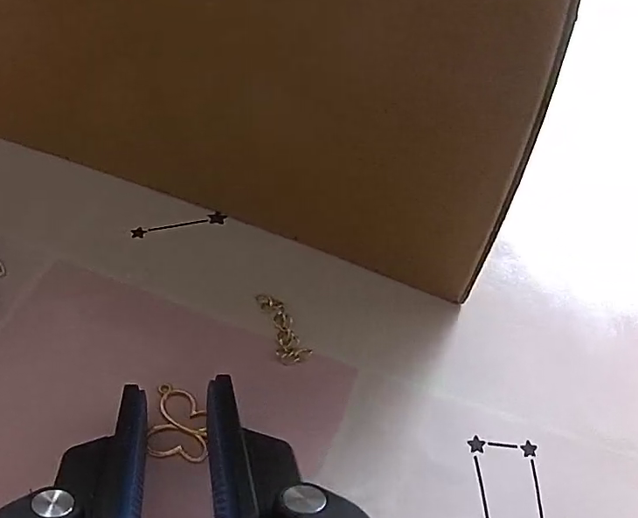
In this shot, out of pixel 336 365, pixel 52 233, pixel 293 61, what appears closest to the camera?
pixel 293 61

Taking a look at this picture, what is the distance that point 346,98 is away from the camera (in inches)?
4.72

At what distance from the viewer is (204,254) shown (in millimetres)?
159

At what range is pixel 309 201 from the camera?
15.0 cm

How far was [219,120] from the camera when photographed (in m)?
0.140

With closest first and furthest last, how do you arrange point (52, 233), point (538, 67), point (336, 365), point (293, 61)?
point (538, 67)
point (293, 61)
point (336, 365)
point (52, 233)

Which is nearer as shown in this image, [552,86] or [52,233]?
[552,86]

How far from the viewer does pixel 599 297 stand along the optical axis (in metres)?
0.163

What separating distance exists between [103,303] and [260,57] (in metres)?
0.080

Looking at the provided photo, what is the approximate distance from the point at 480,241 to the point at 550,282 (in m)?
0.047

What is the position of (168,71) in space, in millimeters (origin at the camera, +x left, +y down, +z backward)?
(38, -50, -132)

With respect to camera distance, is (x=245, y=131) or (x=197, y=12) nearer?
(x=197, y=12)

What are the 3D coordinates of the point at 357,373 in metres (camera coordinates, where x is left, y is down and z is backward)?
(-0.011, 0.029, -0.137)

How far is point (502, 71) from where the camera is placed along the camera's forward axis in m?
0.100

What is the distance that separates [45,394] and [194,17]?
102 millimetres

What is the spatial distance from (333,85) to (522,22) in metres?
0.046

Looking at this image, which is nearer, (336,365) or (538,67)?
(538,67)

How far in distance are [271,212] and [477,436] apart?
0.086 metres

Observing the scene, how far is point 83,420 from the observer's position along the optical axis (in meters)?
0.119

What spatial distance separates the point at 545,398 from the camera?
137 mm

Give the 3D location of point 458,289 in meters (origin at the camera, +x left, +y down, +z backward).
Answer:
(-0.040, 0.008, -0.151)

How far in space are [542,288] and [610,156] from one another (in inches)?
4.00

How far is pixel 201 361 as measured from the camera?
13.4cm
